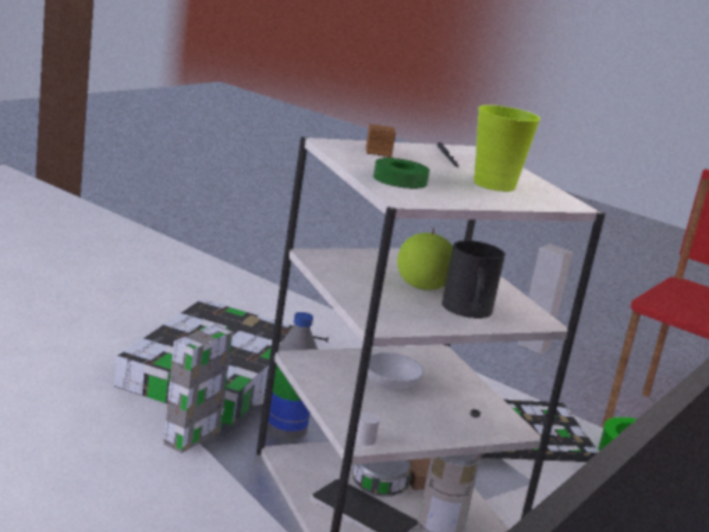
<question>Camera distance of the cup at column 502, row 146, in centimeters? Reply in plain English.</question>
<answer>Estimated at 127 cm.</answer>
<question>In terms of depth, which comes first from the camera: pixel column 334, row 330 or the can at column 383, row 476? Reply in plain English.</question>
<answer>the can at column 383, row 476</answer>
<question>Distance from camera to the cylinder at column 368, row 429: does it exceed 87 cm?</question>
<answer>Yes</answer>
